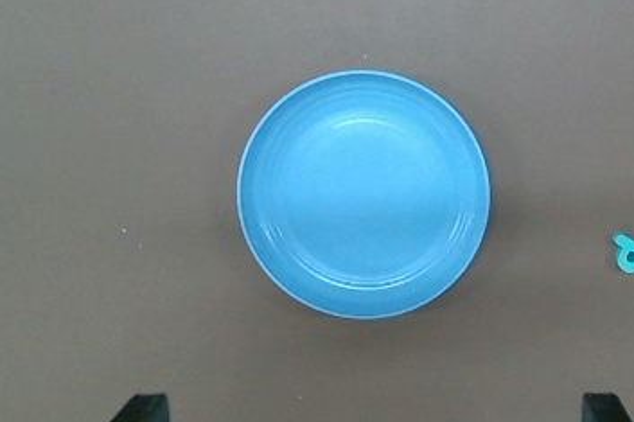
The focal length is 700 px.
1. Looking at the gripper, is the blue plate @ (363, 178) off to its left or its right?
left
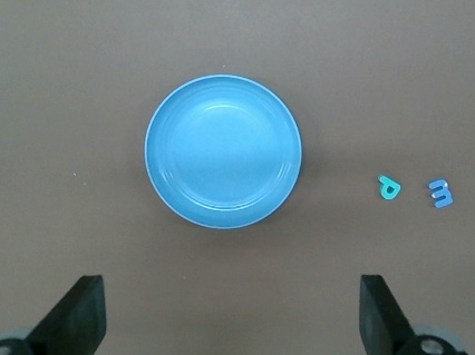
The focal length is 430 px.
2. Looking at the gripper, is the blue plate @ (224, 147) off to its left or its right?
left
